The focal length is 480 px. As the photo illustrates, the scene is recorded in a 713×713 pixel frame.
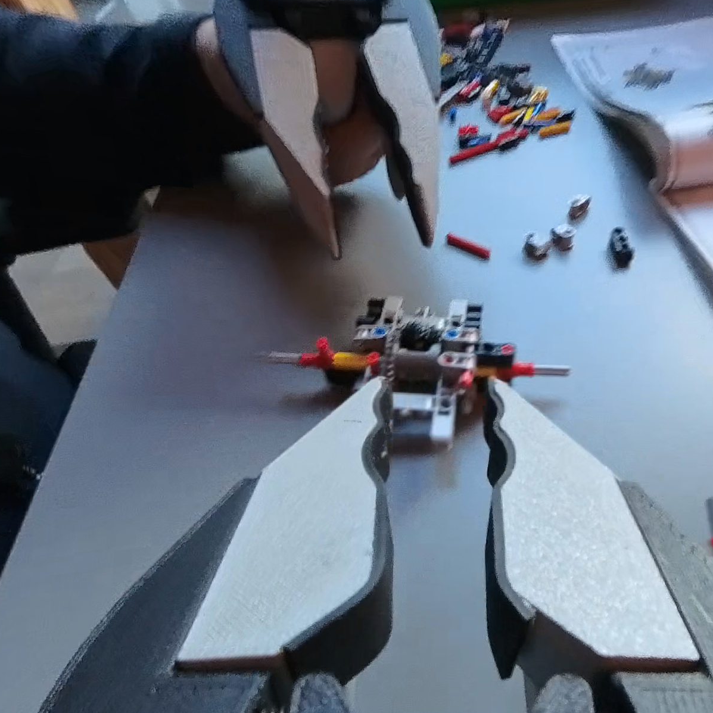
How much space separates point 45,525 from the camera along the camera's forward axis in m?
0.220

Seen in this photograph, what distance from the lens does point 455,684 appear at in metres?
0.136

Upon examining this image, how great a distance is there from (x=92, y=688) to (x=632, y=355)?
0.224 meters

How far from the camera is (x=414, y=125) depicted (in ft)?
0.768

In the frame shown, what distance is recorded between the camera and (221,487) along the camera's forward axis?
212mm

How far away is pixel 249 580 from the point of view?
73mm

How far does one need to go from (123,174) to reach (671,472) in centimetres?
39.7

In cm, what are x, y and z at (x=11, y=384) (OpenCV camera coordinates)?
(-19.4, 2.2, 31.8)

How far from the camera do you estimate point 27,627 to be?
18.9 centimetres

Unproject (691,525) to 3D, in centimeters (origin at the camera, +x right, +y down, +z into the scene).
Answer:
(12.2, 6.2, 14.9)

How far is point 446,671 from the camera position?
0.139 m

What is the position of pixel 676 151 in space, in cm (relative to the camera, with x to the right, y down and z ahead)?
(17.9, -11.2, 25.9)

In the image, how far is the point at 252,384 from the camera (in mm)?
251

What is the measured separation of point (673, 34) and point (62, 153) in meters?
0.500

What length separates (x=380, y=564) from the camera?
0.237 feet
